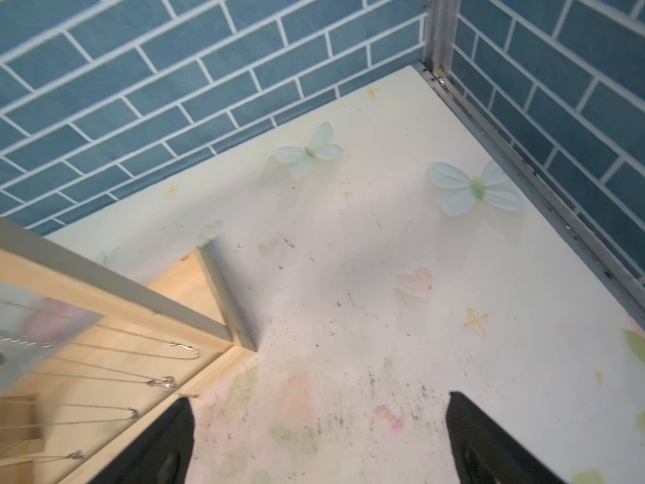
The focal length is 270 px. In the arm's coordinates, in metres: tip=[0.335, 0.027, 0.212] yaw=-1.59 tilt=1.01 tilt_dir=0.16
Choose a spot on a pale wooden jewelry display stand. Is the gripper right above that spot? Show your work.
Pale wooden jewelry display stand: pixel (73, 279)
Spot straight below the gripper: (371, 415)
Gap right in the image ≈ -0.138 m
Gap up in the image ≈ 0.057 m
Image right, in the arm's axes = (cos(yaw), sin(yaw)) = (cos(-1.59), sin(-1.59)) = (-0.019, -1.000)
Image up, in the arm's axes = (-sin(yaw), cos(yaw)) = (1.000, -0.019)
Move = gap right · image right + gap up · image up = -0.138 · (-0.019, -1.000) + 0.057 · (1.000, -0.019) = (0.060, 0.137) m
New position = tip + move = (0.335, 0.027) + (0.060, 0.137) = (0.395, 0.164) m
Length of the move = √(0.060² + 0.137²) = 0.150 m
Lined up (within 0.02 m)? 0.150 ≥ 0.02, so no
